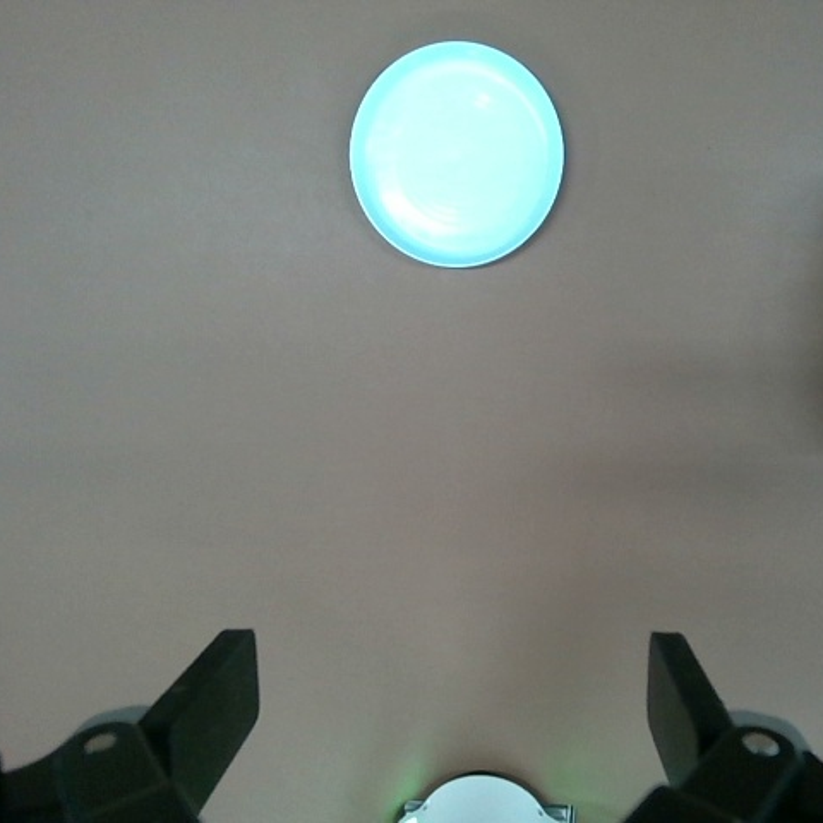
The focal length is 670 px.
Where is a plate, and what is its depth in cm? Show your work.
Position in the image: (456, 153)
Edges: (456, 42), (456, 266)
Size in pixels = 266 − 42 = 224 px
True size ≈ 18.5 cm
Distance from the camera = focal length × true size ÷ size in pixels = 670 × 18.5 ÷ 224 = 55.3 cm
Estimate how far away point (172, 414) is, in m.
0.647
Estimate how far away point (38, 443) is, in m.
0.658
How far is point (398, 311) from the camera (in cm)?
61.9
